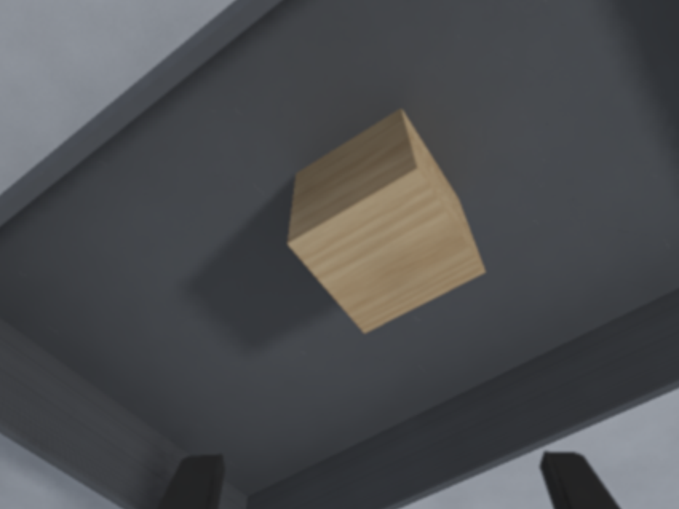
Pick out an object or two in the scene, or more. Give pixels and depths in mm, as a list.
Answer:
- tray (569,141): 208 mm
- block (381,224): 172 mm

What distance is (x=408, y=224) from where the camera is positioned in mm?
172

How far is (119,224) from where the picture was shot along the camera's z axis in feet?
0.742

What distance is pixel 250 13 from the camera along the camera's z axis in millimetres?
145

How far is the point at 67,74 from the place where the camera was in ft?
0.646

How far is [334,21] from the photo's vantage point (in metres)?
0.185

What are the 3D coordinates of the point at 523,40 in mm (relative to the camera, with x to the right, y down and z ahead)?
(60, -69, 189)

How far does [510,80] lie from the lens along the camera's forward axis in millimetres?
196

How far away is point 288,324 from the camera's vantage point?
255 millimetres

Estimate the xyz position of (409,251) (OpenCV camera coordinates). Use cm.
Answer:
(2.1, -0.1, 17.7)

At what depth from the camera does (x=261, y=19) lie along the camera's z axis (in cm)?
18.5
